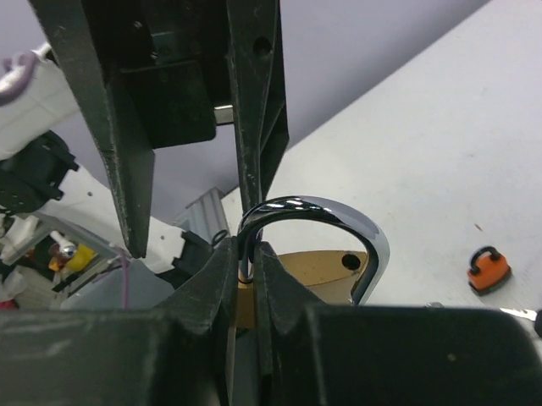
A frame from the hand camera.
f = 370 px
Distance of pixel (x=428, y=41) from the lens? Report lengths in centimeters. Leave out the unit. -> 79.6
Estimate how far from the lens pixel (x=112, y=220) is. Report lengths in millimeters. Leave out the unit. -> 491
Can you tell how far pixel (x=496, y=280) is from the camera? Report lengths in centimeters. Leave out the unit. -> 42.2
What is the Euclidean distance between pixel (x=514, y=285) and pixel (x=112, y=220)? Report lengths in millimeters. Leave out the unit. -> 502
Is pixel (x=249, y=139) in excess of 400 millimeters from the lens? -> no
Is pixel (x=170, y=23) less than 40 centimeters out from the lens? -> yes
